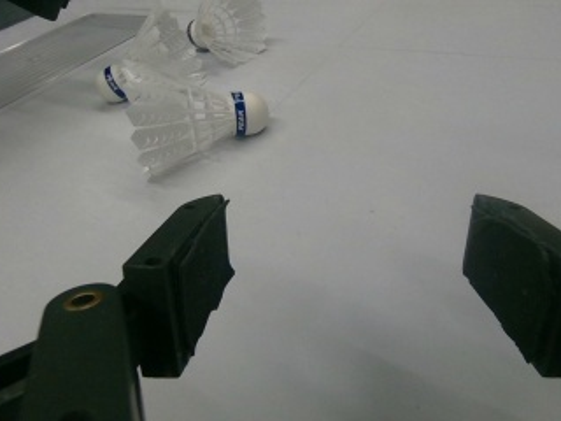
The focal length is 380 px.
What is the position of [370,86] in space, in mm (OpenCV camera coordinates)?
(63, -86, 261)

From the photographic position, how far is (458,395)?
0.113 metres

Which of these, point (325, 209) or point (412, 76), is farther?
point (412, 76)

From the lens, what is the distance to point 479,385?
0.374ft

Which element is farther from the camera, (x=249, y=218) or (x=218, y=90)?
(x=218, y=90)

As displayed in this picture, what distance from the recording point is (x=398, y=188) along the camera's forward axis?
7.25 inches

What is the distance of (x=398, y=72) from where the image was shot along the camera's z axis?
269 mm

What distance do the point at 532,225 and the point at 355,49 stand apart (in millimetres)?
271

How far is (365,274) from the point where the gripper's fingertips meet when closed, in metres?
0.048

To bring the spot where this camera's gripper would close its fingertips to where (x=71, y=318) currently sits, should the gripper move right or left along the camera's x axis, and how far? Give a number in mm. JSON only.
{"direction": "left", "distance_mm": 54}

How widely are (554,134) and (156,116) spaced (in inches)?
8.31

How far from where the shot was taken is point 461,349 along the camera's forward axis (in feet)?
0.403

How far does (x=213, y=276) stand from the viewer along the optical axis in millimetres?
90

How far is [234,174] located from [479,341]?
147 millimetres

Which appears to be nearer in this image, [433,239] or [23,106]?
[433,239]

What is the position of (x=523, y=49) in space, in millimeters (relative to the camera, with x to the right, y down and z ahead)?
(179, -118, 263)

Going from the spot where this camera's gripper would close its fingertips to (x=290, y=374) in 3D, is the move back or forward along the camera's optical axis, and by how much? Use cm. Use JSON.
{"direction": "forward", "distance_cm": 1.9}

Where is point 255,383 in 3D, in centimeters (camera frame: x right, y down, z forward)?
(-0.8, 5.9, 13.0)

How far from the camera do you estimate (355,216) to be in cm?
17.6

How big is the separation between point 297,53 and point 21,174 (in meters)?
0.221

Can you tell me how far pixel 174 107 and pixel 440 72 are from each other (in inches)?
7.15

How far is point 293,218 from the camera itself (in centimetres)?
18.3

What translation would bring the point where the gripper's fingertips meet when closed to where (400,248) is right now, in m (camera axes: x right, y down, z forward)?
(0.032, 0.010, 0.047)

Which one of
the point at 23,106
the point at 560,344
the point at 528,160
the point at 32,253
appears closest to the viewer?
the point at 560,344

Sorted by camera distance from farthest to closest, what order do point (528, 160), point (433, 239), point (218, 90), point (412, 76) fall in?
point (218, 90) > point (412, 76) > point (528, 160) > point (433, 239)

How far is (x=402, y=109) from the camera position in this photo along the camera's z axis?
23.3cm

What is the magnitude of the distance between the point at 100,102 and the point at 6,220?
133 millimetres
